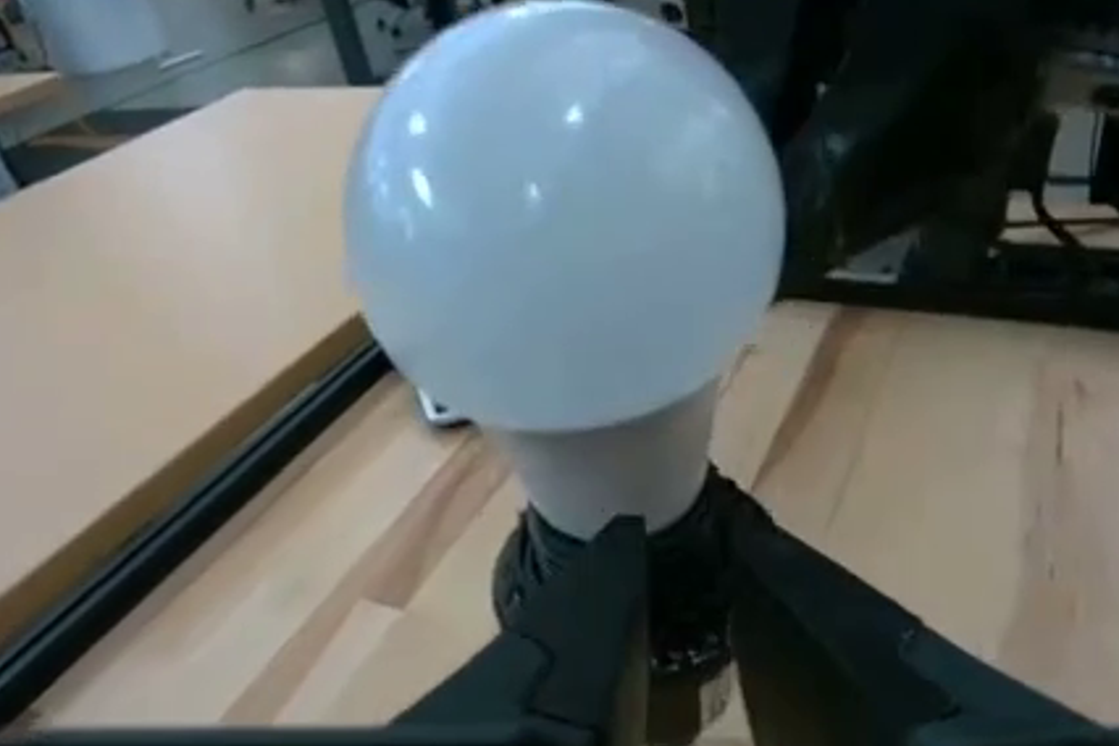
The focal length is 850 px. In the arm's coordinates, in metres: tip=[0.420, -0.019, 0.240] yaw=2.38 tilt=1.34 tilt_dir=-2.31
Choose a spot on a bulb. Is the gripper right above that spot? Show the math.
Bulb: pixel (566, 211)
Where the gripper would land: (690, 551)
Offset right in the image: about -0.009 m
Offset up in the image: about 0.000 m
Image right, in the arm's axes = (cos(yaw), sin(yaw)) = (cos(2.38), sin(2.38)) = (-0.724, 0.690)
Image up, in the arm's axes = (-sin(yaw), cos(yaw)) = (-0.690, -0.724)
Move = offset right * image right + offset up * image up = -0.009 * (-0.724, 0.690) + 0.000 * (-0.690, -0.724) = (0.007, -0.006) m
Goal = tip + move = (0.420, -0.019) + (0.007, -0.006) = (0.427, -0.025) m
Length of the move = sqrt(0.007^2 + (-0.006)^2) = 0.009 m
Lined up (within 0.02 m)? 0.009 < 0.02, so yes
